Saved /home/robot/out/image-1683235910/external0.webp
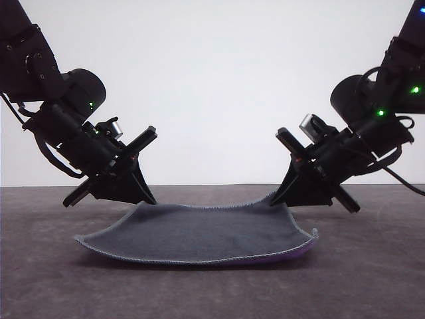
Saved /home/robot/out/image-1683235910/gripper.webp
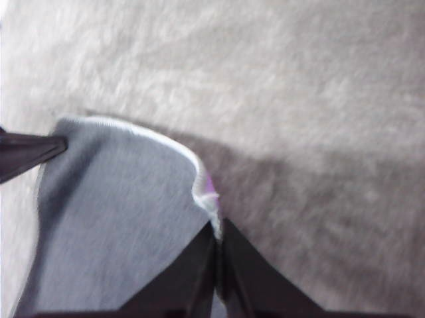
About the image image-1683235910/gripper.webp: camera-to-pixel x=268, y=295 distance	7.2 centimeters
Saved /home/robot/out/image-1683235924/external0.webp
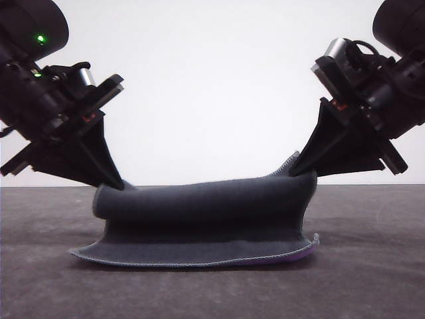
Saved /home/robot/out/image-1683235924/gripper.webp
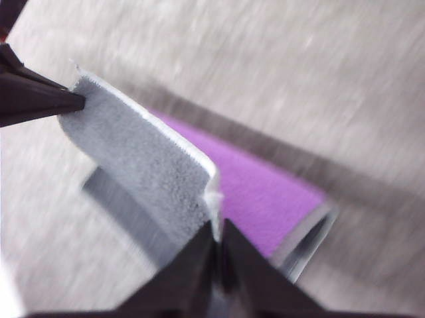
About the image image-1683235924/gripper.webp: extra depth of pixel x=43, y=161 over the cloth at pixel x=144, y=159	19.6 centimeters
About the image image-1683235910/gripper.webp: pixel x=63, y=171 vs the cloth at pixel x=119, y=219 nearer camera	the cloth at pixel x=119, y=219
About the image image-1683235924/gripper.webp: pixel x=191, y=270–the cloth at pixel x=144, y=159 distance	12.1 centimeters
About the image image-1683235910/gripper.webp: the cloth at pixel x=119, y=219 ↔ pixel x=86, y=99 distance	13.7 centimeters
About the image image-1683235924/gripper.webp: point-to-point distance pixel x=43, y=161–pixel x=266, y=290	39.5 centimeters
